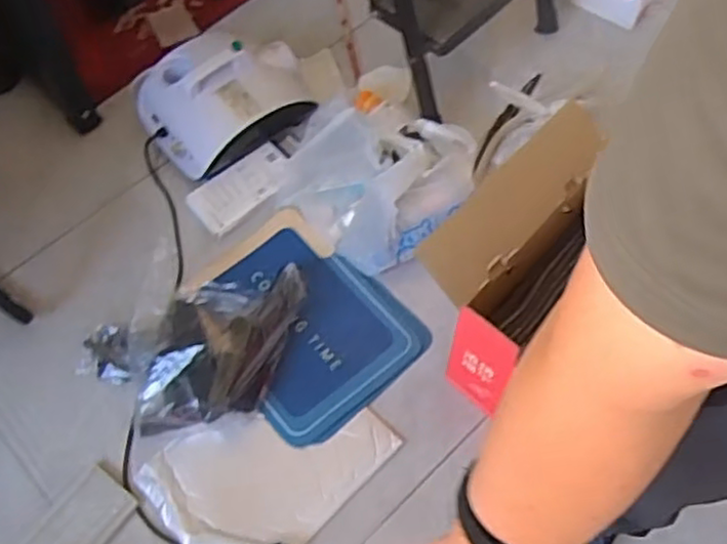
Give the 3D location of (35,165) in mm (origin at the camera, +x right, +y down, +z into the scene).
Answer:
(-659, -214, 1432)

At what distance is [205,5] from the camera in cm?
166.9

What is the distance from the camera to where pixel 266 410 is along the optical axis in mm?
1168

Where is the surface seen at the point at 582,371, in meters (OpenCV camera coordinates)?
(0.093, 0.042, 0.302)

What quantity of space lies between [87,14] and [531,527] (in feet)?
5.131

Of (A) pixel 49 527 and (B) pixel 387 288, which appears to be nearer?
(A) pixel 49 527

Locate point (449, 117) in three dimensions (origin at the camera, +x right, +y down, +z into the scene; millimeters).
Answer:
(191, -344, 1587)

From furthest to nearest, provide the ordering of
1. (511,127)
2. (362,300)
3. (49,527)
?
(511,127)
(362,300)
(49,527)

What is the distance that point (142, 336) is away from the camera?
121.5cm

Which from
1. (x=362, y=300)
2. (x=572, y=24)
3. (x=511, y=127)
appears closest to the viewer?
(x=362, y=300)

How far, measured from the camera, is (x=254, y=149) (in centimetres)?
139.5

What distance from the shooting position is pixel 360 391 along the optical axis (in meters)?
1.175

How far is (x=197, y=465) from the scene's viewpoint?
1.128 m

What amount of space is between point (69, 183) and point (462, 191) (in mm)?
789

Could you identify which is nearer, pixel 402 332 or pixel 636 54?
pixel 402 332

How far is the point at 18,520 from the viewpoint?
110.2 cm

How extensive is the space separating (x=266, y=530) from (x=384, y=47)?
104.3 centimetres

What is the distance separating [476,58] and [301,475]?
97.5 cm

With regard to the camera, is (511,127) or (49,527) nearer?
(49,527)

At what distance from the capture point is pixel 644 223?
245 millimetres

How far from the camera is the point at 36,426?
1179 millimetres

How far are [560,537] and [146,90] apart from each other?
125.1 cm

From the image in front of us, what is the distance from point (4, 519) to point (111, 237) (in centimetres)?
50.3
